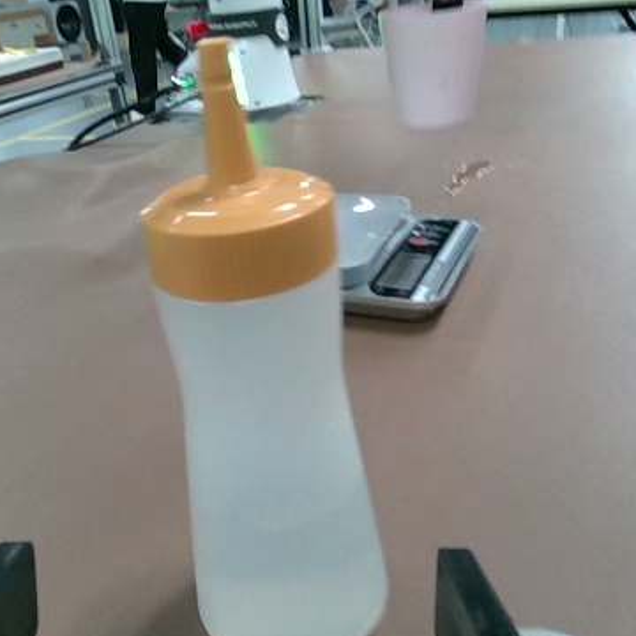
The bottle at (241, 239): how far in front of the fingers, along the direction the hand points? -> 0.9 centimeters.
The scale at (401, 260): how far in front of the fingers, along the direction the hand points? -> 31.6 centimeters.
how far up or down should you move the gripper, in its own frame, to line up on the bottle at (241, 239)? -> Up 7.7 centimeters.
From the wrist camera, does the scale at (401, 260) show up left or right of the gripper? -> Right.
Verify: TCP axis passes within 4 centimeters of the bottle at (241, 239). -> No.
